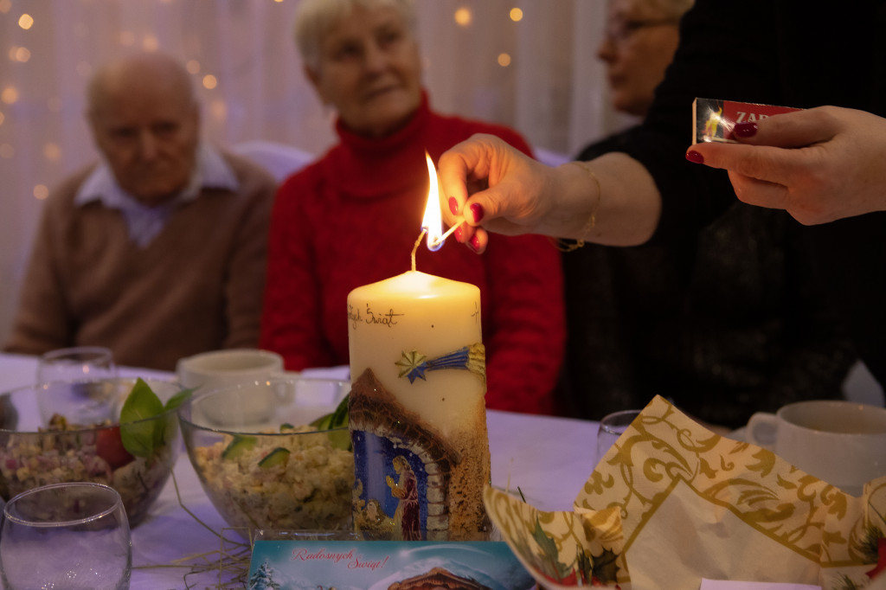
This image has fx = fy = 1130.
Prompt: Could you tell me the width of the lit candle located at column 419, row 402?
Response: 8.2 cm

Prompt: Verify: width of the drinking glass located at column 77, row 384 > 3 cm? (Y/N)
Response: Y

Prompt: How far do you reckon the ceramic cup located at column 234, row 375 is from the lit candle located at column 419, row 402?
Response: 30.0 cm

